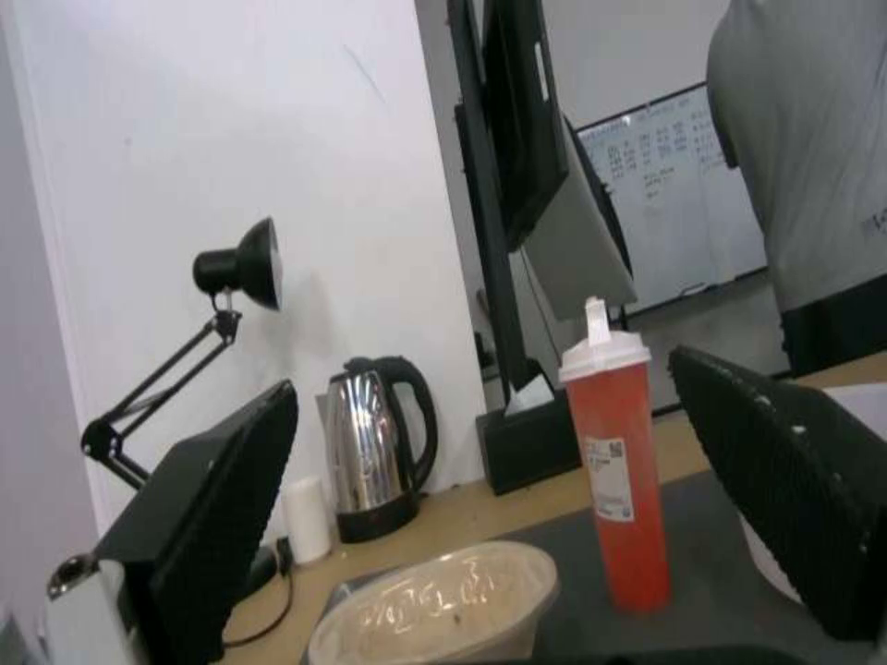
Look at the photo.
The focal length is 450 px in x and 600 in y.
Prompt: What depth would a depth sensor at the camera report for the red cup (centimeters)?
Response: 40.0 centimetres

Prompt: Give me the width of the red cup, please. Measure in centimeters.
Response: 6.4 centimetres

